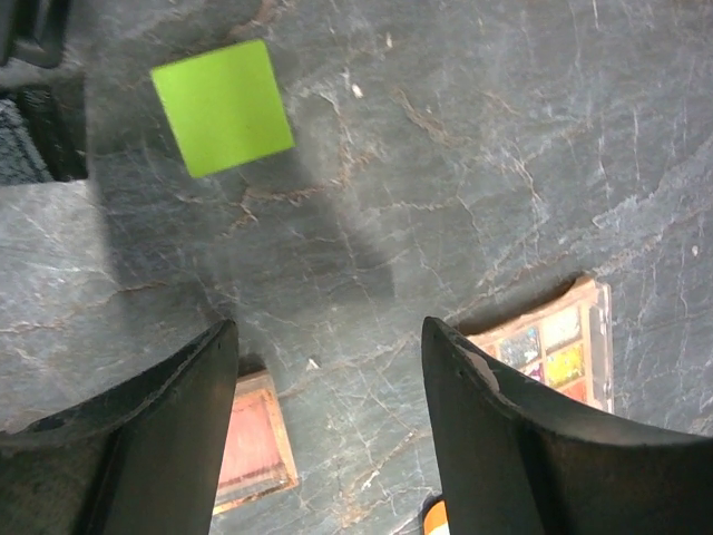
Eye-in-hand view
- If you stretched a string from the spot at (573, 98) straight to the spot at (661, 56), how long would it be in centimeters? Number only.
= 3.6
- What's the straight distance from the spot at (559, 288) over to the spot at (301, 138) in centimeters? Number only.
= 11.8
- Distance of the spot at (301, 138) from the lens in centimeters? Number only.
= 13.6
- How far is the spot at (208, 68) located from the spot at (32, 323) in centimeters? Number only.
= 8.8
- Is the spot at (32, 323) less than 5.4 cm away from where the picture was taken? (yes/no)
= no
